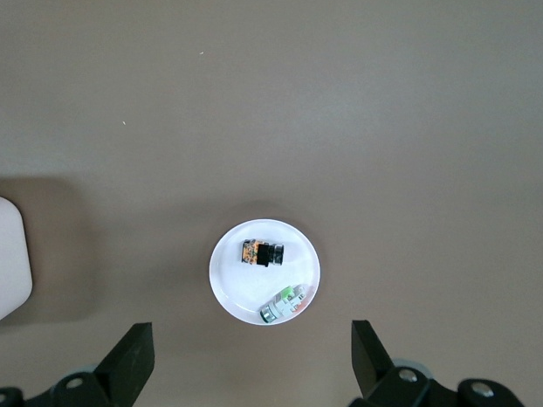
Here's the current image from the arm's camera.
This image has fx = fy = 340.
The surface at (189, 150) vs the surface at (134, 374): is the first one farther from the camera? Reply YES or NO. -> YES
Give me the range from the camera to the surface at (214, 110). No need to be exact. Tell me briefly. -> Measured from the camera, the surface at (214, 110) is 540mm away.
I'd like the distance from the camera to the surface at (126, 129). No need to be exact. Tell me briefly. -> Looking through the camera, the surface at (126, 129) is about 547mm away.
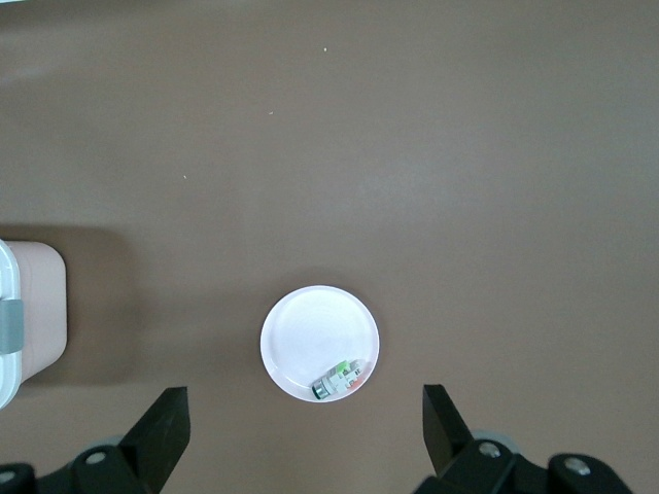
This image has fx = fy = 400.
The surface at (286, 361) vs the surface at (510, 470): is the first one farther from the camera? Reply YES or NO. -> YES
Give me the range from the camera to the surface at (285, 372). No need to be exact. Tell me briefly. -> Measured from the camera, the surface at (285, 372) is 633mm away.
I'd like the distance from the camera to the surface at (262, 432). No need to be exact. Tell me briefly. -> Looking through the camera, the surface at (262, 432) is about 641mm away.
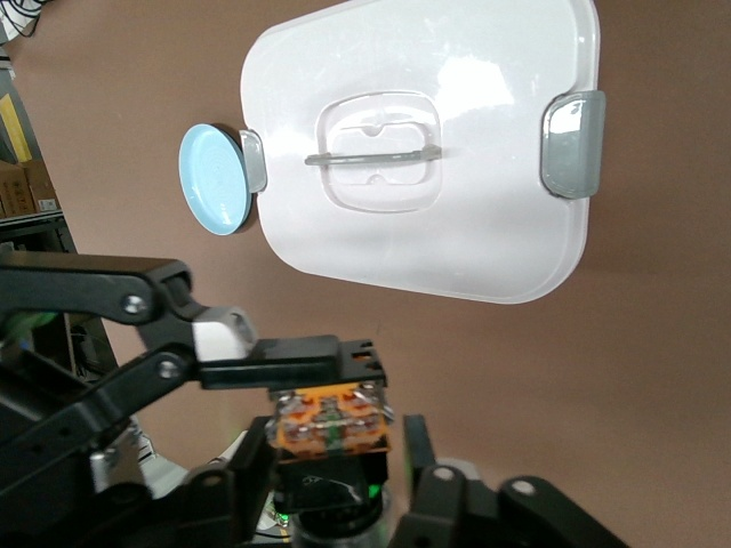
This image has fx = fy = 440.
The surface at (197, 267) vs the surface at (338, 284): is the first one farther from the camera? Reply YES or NO. -> YES
Give me the range from the camera to the surface at (565, 88). No need to be exact. Tell me briefly. -> Measured from the camera, the surface at (565, 88) is 269mm away.
I'd like the distance from the camera to the surface at (346, 467). No need to be exact. Tell me briefly. -> Looking through the camera, the surface at (346, 467) is about 135mm away.
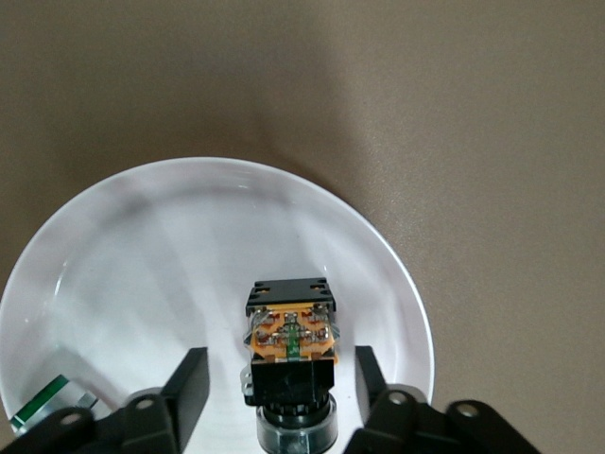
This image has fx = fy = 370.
Give me the range from the camera to the surface at (270, 374). No need to be exact. Tell me briefly. -> Measured from the camera, the surface at (270, 374) is 140mm away.
I'd like the distance from the camera to the surface at (87, 80). No need to be exact. Tell me briefly. -> Looking through the camera, the surface at (87, 80) is about 151mm away.
